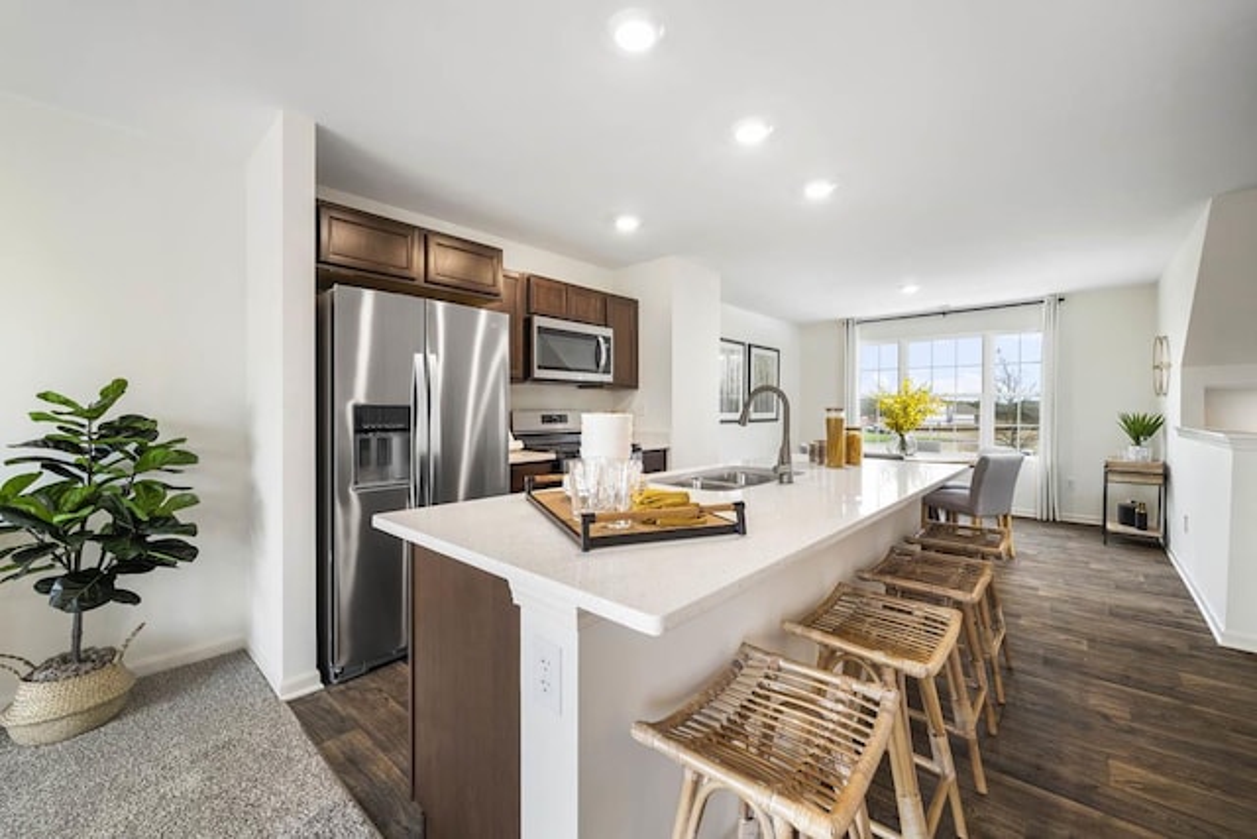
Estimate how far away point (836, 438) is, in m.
2.67
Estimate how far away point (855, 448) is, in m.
2.72
